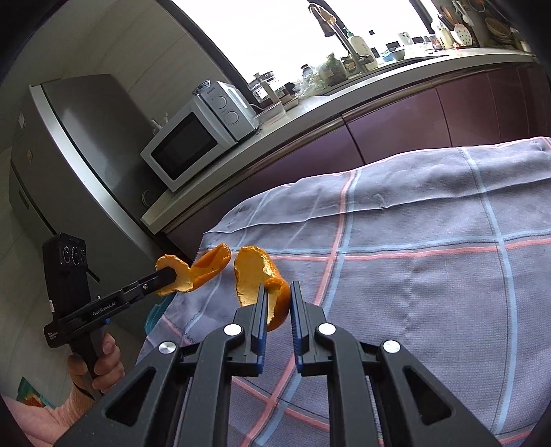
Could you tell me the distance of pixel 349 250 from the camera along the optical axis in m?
0.20

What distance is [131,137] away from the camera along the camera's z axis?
759mm

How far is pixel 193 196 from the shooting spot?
2.022 feet

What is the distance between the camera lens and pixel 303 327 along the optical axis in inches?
3.09

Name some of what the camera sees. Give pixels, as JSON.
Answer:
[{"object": "grey fridge", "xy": [69, 155]}]

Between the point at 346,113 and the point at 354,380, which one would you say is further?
the point at 346,113

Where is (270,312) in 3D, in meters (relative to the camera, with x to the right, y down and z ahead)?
(-0.004, 0.040, 0.109)

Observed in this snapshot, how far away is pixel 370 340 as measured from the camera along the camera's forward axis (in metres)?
0.13

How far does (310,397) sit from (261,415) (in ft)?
0.15

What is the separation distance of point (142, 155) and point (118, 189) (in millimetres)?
189

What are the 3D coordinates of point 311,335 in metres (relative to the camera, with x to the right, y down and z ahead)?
(0.013, 0.038, 0.075)

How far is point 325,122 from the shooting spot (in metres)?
0.49

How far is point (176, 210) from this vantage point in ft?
2.12

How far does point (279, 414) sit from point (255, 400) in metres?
0.03

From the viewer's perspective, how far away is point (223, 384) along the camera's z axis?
0.167 feet

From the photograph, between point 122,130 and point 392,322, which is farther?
point 122,130

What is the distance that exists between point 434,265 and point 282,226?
0.20m

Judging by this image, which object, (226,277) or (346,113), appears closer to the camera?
(226,277)
